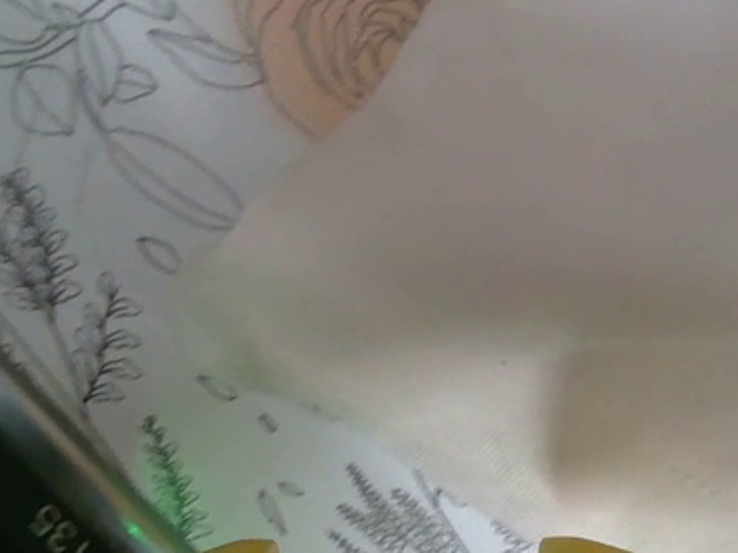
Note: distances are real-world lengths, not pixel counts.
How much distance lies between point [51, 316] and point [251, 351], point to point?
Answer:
3.0 centimetres
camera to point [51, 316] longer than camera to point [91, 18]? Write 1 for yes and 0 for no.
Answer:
1
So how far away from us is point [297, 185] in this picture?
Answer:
9.5 centimetres
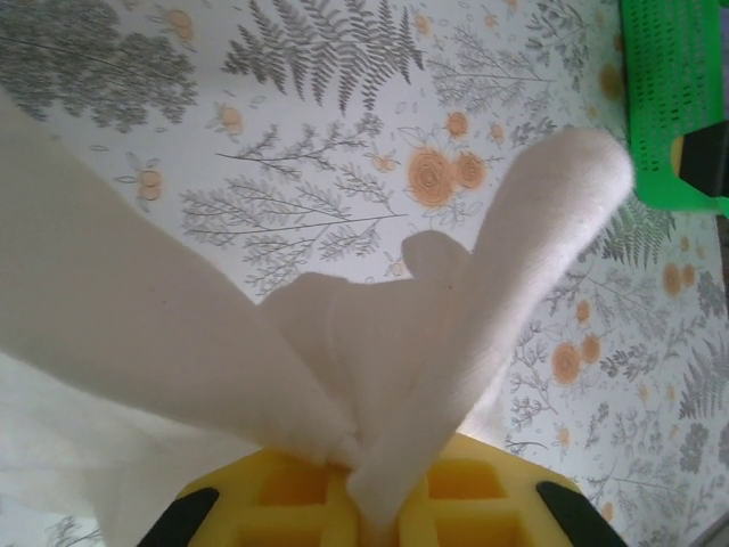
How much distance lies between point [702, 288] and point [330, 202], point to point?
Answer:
52.1 centimetres
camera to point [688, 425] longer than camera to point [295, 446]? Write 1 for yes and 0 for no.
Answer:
1
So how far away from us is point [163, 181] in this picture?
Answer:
24.6 centimetres
